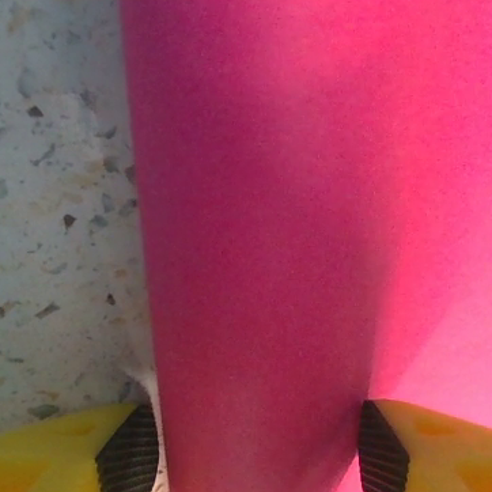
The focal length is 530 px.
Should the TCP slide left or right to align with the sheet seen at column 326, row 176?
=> Confirmed: right.
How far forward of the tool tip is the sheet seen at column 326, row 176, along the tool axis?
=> Roughly 13 mm.
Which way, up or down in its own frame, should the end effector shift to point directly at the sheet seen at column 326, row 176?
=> Go up.
